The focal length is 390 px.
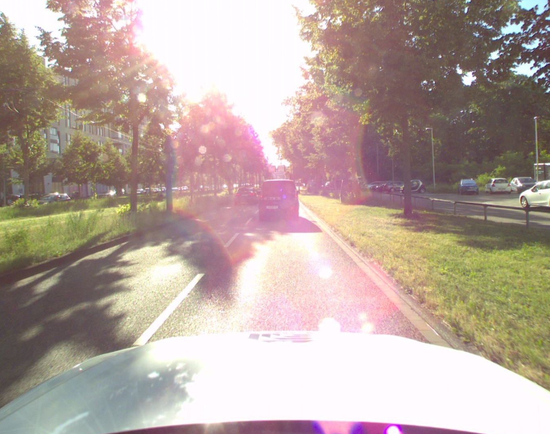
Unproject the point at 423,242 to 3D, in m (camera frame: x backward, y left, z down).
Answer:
(-9.56, -3.59, 0.59)

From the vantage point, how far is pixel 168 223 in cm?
1565

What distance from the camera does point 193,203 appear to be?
77.4 ft

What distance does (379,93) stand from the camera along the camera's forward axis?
13.0 m

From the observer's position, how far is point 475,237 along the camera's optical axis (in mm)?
9895

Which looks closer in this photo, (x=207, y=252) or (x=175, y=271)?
(x=175, y=271)

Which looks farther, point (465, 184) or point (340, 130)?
point (465, 184)

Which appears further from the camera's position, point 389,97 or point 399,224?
point 399,224

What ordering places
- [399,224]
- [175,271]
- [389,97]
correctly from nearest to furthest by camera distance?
[175,271] < [389,97] < [399,224]

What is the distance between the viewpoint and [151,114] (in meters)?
16.1

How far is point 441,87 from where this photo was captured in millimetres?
13609

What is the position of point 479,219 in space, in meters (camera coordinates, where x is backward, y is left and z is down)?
(-15.11, -7.84, 0.07)

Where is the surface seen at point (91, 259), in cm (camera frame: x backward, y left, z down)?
(-856, 397, 89)

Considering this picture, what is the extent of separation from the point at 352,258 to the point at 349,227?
17.0 ft

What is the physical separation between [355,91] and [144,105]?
972 cm

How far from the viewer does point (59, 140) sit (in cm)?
7373

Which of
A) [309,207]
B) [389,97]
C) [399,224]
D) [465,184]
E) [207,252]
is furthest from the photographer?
[465,184]

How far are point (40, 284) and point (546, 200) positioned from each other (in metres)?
20.9

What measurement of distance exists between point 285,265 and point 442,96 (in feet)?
30.3

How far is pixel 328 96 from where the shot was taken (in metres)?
12.3

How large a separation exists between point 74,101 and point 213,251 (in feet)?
25.6

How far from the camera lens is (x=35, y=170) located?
4372 centimetres

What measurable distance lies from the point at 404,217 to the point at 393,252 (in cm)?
804
